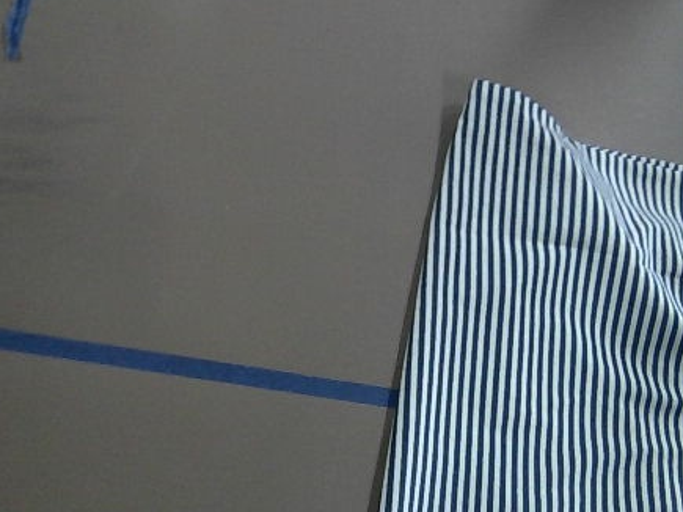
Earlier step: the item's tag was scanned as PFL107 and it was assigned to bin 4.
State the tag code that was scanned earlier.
PFL107

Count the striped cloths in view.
one

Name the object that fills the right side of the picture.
a striped piece of cloth

So how far away from us is the spot located at (635, 413) in this picture? Give it in inches.
approx. 15.4 inches

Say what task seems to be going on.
handling or folding striped fabric

How much distance separates the camera from the spot at (47, 360)? Give it in inches.
approx. 13.5 inches

